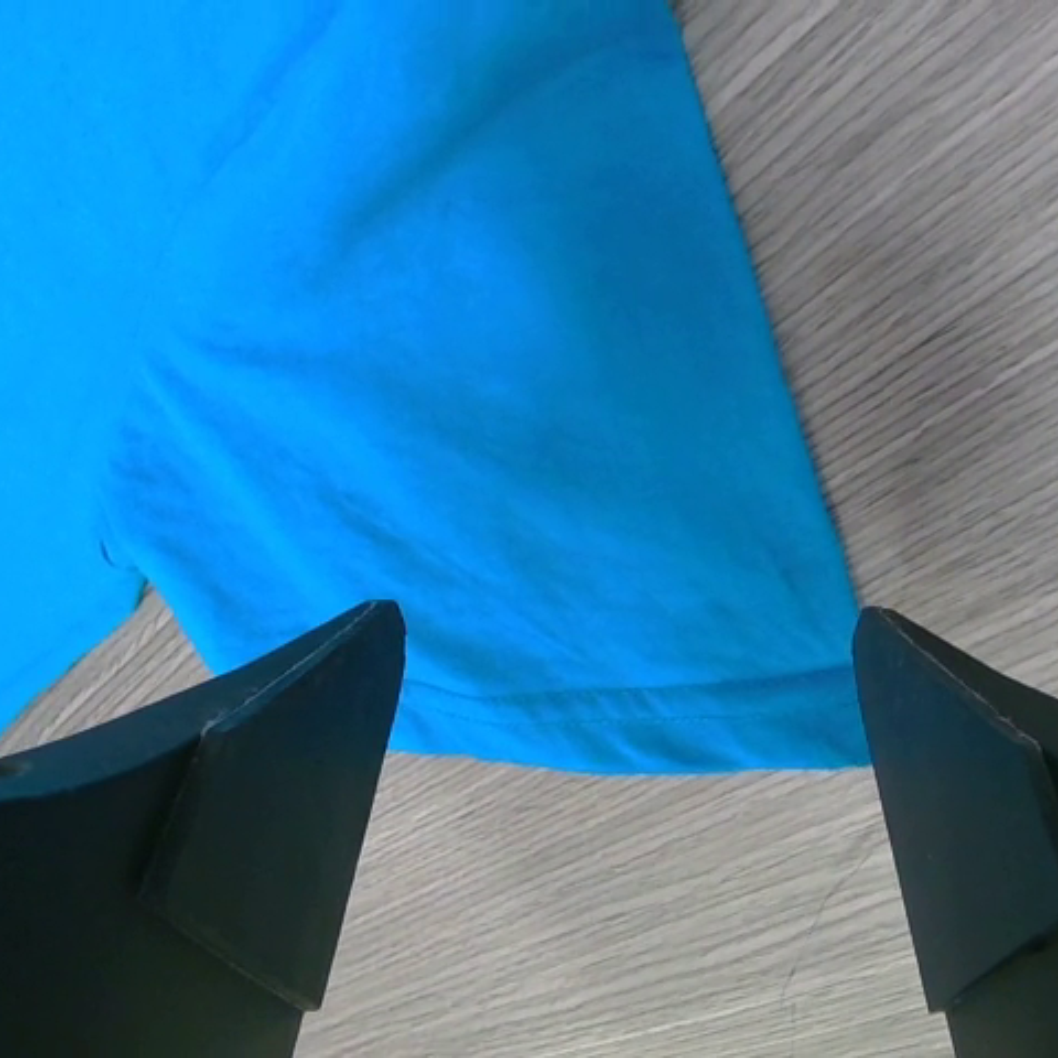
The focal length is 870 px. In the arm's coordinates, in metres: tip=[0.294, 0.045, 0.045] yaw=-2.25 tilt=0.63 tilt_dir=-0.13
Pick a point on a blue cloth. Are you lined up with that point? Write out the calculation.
Blue cloth: pixel (433, 318)
Where the gripper would land if it went straight down: (678, 570)
Gap right in the picture ≈ -0.051 m
Gap up in the picture ≈ 0.047 m
Picture right, in the arm's axes = (cos(yaw), sin(yaw)) = (cos(-2.25), sin(-2.25)) = (-0.628, -0.778)
Picture up, in the arm's axes = (-sin(yaw), cos(yaw)) = (0.778, -0.628)
Move = gap right × picture right + gap up × picture up = -0.051 × (-0.628, -0.778) + 0.047 × (0.778, -0.628) = (0.069, 0.010) m
New position = tip + move = (0.294, 0.045) + (0.069, 0.010) = (0.363, 0.055) m
Length of the move = √(0.069² + 0.010²) = 0.070 m
Lined up (within 0.02 m)? 0.070 ≥ 0.02, so no
